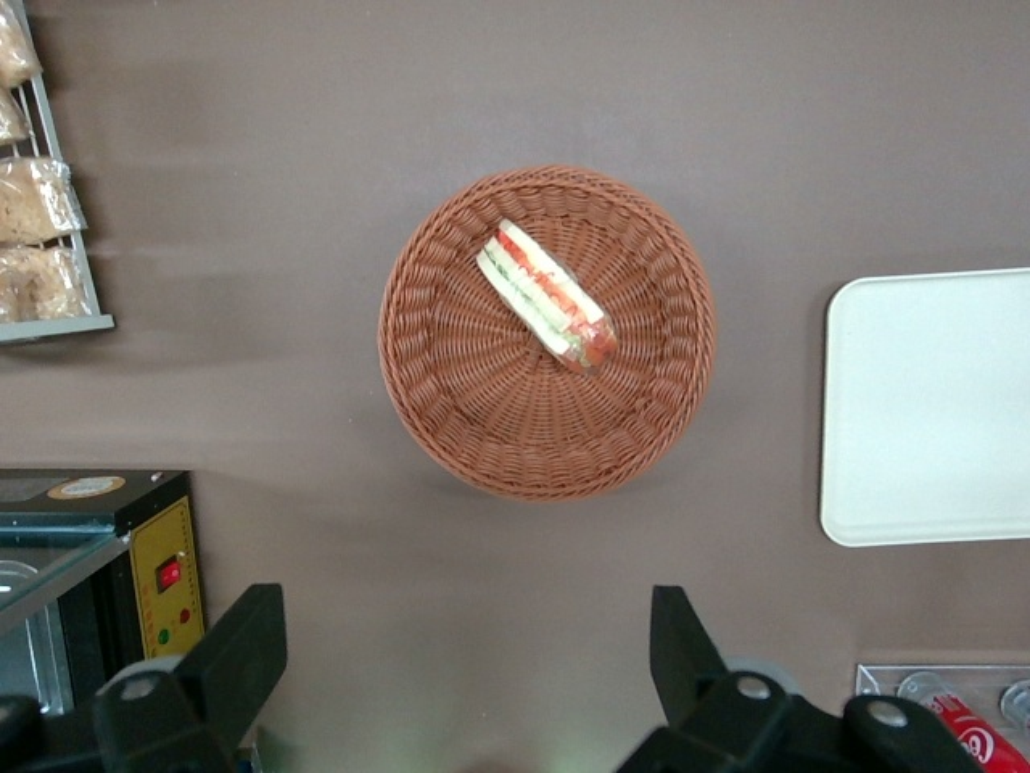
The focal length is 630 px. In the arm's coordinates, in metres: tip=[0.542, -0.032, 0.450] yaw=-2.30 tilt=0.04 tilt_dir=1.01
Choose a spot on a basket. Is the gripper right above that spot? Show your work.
Basket: pixel (453, 411)
Going straight down, the gripper lands at: (523, 370)
Gap right in the picture ≈ -0.068 m
Gap up in the picture ≈ -0.038 m
Picture right, in the arm's axes = (cos(yaw), sin(yaw)) = (cos(-2.30), sin(-2.30)) = (-0.666, -0.746)
Picture up, in the arm's axes = (-sin(yaw), cos(yaw)) = (0.746, -0.666)
Move = gap right × picture right + gap up × picture up = -0.068 × (-0.666, -0.746) + (-0.038) × (0.746, -0.666) = (0.017, 0.076) m
Goal = tip + move = (0.542, -0.032) + (0.017, 0.076) = (0.559, 0.044) m
Distance to move = √(0.017² + 0.076²) = 0.078 m
Lined up (within 0.02 m)? 0.078 ≥ 0.02, so no
